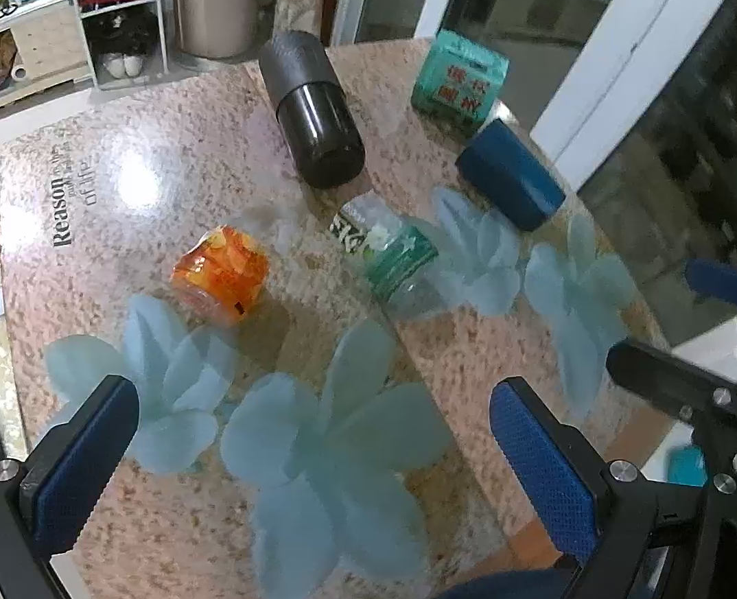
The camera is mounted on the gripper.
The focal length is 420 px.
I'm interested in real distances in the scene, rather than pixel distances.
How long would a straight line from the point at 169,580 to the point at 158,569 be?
0.012 m.
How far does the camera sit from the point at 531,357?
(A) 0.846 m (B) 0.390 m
(B) 0.390 m
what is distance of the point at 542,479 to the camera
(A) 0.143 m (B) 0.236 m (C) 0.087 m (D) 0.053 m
(C) 0.087 m
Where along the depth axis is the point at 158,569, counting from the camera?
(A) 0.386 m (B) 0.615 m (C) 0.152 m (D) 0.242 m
(D) 0.242 m
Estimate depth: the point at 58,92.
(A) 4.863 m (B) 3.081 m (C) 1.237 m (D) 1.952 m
(C) 1.237 m
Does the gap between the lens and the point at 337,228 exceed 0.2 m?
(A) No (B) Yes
(B) Yes
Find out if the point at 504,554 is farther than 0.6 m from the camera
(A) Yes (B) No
(B) No
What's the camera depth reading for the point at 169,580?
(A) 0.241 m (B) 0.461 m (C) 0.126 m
(A) 0.241 m
